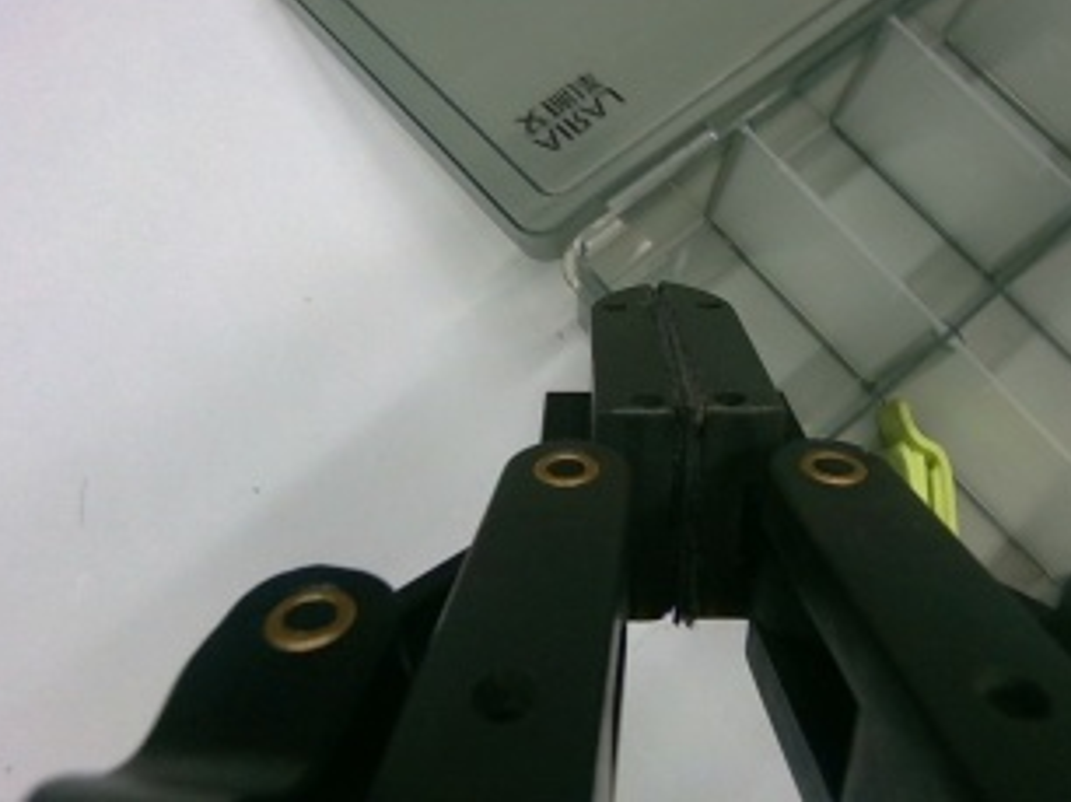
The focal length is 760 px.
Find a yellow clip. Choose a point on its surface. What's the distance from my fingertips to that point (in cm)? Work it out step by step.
Where the fingertips would meet: pixel (670, 395), depth ≈ 11.2 cm
Yellow clip: pixel (918, 460), depth ≈ 17.9 cm
Forward = object depth - fingertip depth = 17.9 - 11.2 = 6.7 cm
Right of the fingertips ≈ 6.5 cm
Down from the fingertips ≈ 1.7 cm
Straight-line distance = √(forward² + right² + down²) = √(6.7² + 6.5² + 1.7²) = 9.5 cm
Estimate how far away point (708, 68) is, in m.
0.206
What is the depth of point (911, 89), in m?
0.186
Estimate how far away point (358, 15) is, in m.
0.216
